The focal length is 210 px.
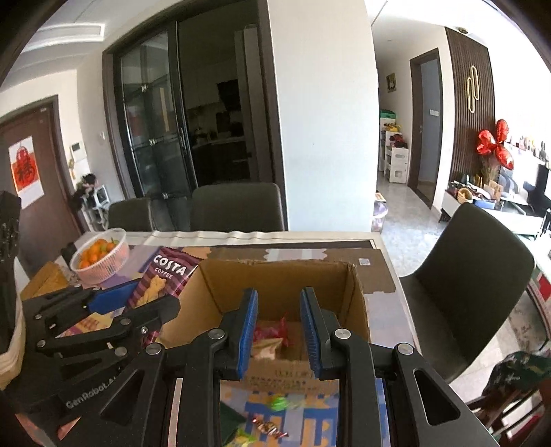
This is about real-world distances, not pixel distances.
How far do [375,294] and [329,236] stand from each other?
246 mm

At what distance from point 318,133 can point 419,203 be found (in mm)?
2100

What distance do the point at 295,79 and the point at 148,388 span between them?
1.332 m

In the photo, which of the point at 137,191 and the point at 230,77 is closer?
the point at 137,191

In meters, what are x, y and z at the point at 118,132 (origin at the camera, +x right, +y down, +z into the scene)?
(-1.471, -0.966, 1.360)

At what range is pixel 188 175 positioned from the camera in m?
1.525

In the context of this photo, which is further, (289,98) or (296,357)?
(289,98)

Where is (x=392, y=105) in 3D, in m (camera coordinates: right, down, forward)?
(2.110, -2.451, 2.971)

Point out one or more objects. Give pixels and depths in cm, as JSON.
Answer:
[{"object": "blurred green lollipop", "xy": [281, 402], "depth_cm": 24.4}, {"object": "box", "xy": [282, 275], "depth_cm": 30.1}]

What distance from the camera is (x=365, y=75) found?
87.9 centimetres

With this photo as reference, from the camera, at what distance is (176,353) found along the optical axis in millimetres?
66

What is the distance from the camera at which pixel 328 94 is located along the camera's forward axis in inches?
39.00

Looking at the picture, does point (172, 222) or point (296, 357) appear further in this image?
point (172, 222)

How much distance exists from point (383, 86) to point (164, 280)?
4.873 m

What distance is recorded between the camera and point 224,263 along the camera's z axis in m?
0.304

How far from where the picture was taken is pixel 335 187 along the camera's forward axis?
1305 mm

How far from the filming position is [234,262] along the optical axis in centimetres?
30.1

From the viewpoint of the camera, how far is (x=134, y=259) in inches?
23.15
